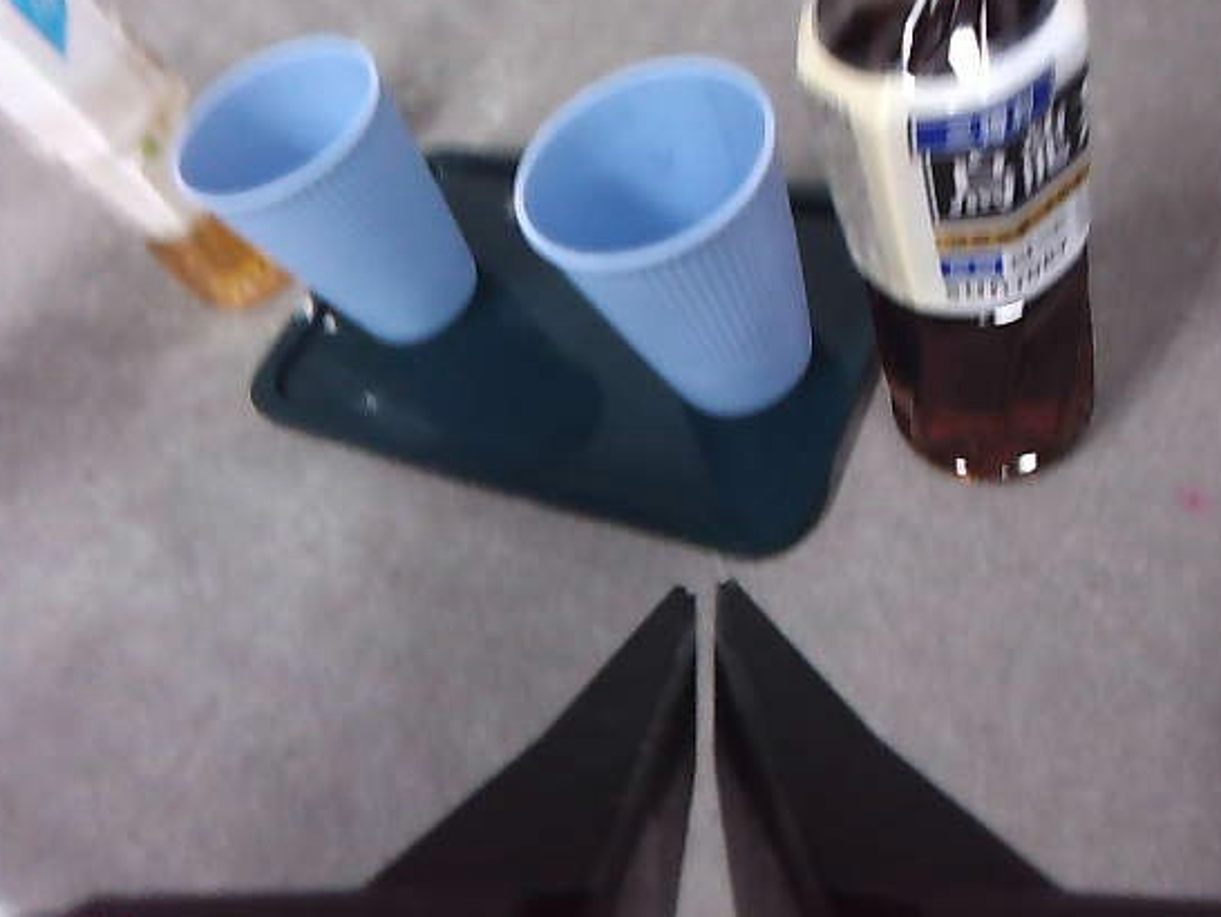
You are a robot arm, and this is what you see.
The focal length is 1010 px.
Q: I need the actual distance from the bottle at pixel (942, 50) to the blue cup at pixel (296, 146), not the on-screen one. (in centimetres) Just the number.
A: 29.9
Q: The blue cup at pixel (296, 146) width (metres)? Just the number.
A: 0.070
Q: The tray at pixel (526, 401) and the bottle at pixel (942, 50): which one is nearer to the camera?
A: bottle
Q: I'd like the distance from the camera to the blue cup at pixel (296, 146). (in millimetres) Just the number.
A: 406
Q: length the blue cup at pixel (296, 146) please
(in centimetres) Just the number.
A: 12.1
